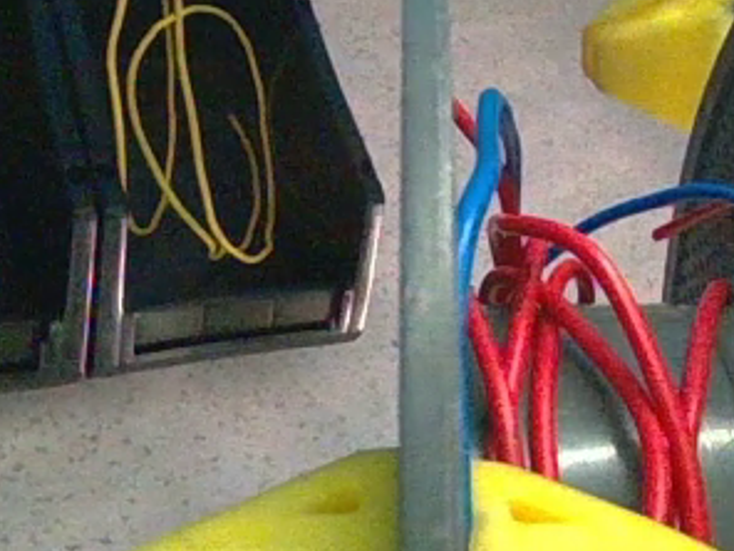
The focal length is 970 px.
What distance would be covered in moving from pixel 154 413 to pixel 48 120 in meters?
0.13

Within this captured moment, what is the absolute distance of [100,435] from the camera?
38.9cm

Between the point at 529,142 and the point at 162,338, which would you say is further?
the point at 529,142

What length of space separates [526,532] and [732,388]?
0.05 metres

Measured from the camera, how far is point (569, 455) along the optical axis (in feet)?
0.36

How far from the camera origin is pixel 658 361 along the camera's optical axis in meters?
0.11

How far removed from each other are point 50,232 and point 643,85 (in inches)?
8.84

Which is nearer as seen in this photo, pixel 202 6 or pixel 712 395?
pixel 712 395

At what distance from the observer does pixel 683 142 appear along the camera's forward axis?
2.199 ft

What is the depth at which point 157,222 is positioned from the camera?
1.427ft

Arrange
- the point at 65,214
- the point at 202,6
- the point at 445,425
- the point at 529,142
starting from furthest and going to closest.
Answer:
1. the point at 529,142
2. the point at 202,6
3. the point at 65,214
4. the point at 445,425

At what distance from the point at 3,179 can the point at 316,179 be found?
132mm

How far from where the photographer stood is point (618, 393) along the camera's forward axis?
0.11m

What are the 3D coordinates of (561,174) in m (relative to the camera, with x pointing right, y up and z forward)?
(0.121, 0.062, 0.590)

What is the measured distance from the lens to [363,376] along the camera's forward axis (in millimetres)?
456

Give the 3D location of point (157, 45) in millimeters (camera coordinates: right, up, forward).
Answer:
(-97, 107, 444)

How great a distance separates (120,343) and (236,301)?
4.8cm

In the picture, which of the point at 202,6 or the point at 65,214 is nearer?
the point at 65,214

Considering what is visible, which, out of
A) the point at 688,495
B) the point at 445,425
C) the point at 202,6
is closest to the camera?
the point at 445,425

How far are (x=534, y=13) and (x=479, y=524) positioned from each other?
63.1 centimetres

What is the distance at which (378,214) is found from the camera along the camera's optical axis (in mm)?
407

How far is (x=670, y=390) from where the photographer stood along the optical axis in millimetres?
107

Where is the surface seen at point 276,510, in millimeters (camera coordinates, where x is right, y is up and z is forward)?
(-7, -19, 81)
